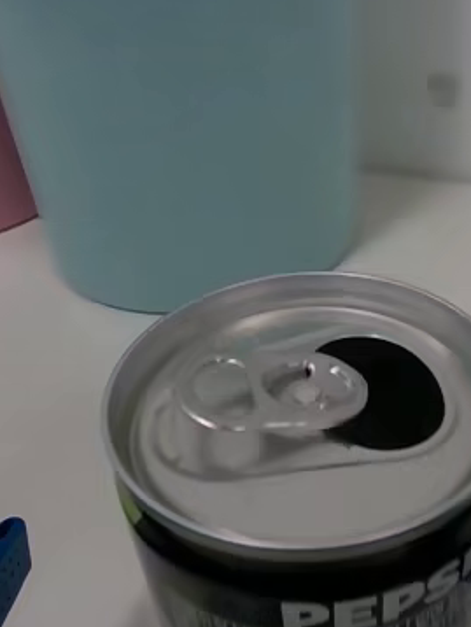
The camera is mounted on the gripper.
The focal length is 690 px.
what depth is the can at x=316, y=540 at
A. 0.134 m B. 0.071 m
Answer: B
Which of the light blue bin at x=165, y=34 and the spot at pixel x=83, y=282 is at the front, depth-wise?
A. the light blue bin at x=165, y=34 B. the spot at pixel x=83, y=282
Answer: A
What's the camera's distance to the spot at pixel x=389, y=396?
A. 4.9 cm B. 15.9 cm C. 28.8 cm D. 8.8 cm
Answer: D
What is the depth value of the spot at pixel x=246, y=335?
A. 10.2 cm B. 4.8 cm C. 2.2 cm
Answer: A
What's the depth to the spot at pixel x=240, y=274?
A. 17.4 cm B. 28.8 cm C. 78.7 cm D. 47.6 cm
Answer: B
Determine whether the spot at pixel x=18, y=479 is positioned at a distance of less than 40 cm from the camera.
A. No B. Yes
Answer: B
